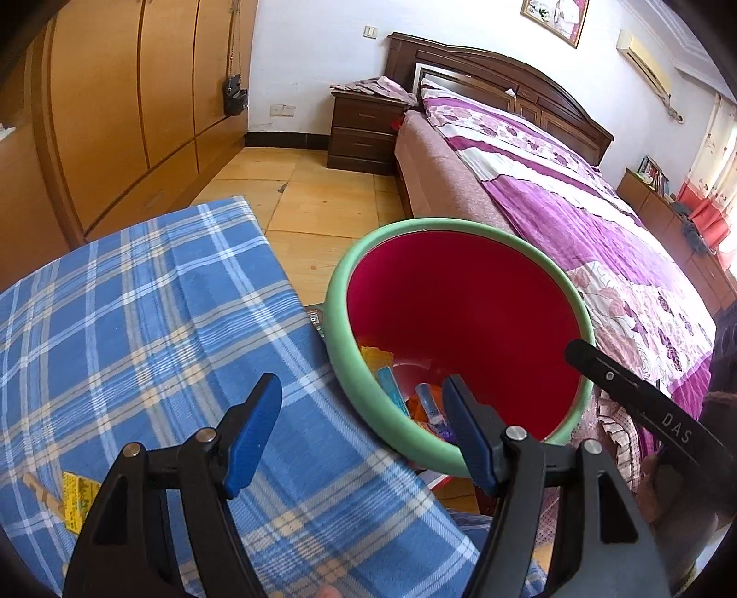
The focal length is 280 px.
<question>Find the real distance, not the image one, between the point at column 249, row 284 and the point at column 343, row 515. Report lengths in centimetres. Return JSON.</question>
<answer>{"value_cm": 18.5}</answer>
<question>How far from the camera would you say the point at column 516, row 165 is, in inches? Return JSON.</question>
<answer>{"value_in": 33.7}</answer>
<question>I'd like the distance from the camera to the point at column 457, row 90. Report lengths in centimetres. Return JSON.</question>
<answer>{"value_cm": 138.0}</answer>
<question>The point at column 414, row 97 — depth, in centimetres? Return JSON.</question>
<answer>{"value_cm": 138.3}</answer>
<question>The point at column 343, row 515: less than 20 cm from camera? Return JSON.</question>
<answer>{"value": true}</answer>
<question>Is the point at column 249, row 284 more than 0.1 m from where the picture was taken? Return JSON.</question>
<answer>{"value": true}</answer>
